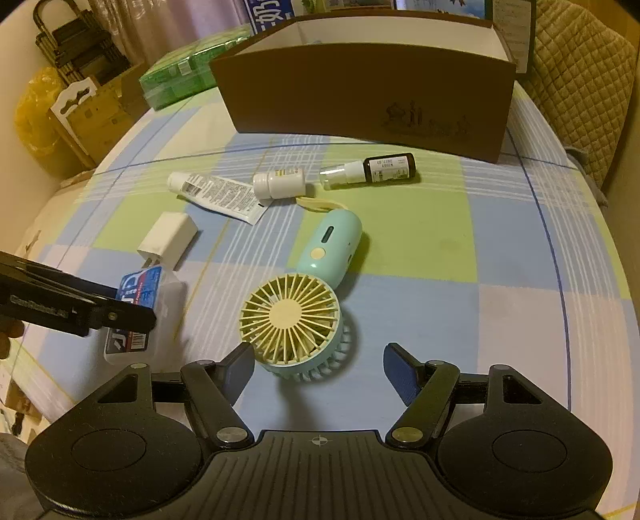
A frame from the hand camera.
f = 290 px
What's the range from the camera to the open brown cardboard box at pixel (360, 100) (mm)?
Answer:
I'd say 272 mm.
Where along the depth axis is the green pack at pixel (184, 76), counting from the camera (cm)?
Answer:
48.9 cm, roughly.
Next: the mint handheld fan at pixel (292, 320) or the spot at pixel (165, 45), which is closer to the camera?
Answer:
The mint handheld fan at pixel (292, 320), I think.
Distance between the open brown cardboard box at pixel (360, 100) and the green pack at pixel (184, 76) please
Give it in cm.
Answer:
Approximately 46.7 cm.
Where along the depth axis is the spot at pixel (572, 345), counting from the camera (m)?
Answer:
Estimated at 0.154 m.
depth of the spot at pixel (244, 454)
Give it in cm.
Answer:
5.1 cm.
